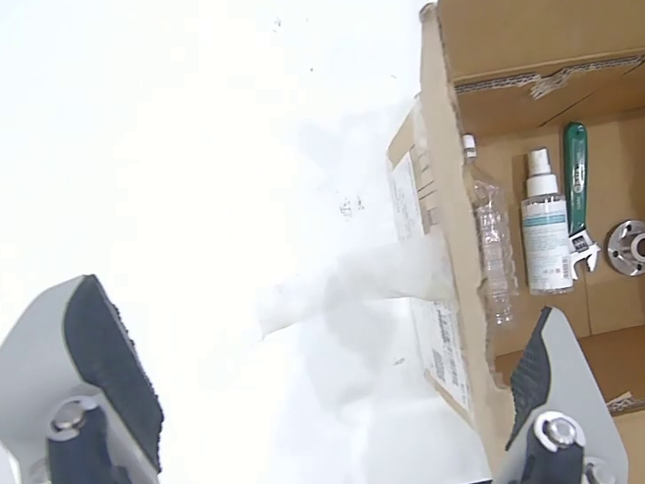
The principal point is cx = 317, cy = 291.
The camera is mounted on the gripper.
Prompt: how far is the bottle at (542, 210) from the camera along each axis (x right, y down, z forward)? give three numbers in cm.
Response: (19.2, -7.1, 37.2)

